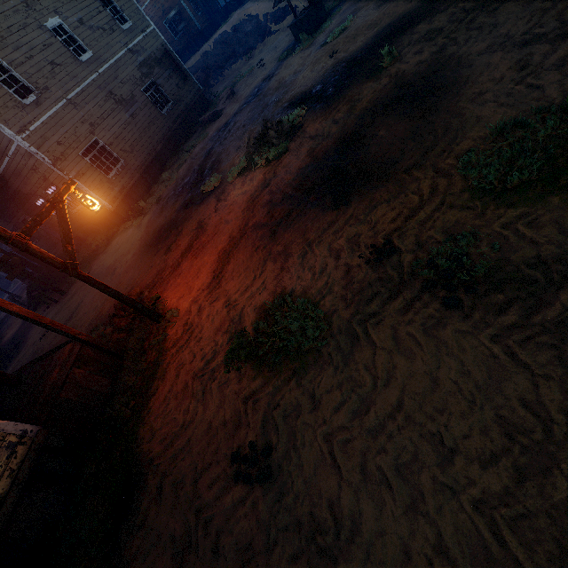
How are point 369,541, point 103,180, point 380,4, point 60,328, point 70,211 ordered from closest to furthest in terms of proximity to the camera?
1. point 369,541
2. point 60,328
3. point 380,4
4. point 103,180
5. point 70,211

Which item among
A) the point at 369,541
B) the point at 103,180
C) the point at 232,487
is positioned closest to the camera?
the point at 369,541

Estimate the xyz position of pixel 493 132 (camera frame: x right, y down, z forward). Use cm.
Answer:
(295, -213, 400)

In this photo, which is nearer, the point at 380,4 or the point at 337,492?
the point at 337,492

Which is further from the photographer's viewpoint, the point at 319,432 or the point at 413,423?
the point at 319,432

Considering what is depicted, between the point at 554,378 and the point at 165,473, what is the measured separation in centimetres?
481

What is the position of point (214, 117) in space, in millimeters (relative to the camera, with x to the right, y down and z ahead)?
(-4063, -9705, 16562)

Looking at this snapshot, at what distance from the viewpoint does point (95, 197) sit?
1362 centimetres

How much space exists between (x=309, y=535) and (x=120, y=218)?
1610 cm

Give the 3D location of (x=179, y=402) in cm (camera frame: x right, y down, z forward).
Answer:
(-179, 203, 486)

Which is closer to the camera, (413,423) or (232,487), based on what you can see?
(413,423)

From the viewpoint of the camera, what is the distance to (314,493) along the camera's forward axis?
2.90m

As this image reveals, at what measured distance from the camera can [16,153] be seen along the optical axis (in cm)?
1231

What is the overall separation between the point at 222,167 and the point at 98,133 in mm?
8271

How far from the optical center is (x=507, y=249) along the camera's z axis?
312cm

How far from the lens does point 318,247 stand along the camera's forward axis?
4.94 metres

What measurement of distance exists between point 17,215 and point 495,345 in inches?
922

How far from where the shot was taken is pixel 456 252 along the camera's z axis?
11.0ft

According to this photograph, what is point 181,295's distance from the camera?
22.9 ft

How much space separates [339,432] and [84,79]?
1903 cm

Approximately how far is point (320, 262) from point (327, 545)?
3.46m

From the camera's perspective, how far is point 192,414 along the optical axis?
14.8ft

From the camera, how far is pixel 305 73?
425 inches
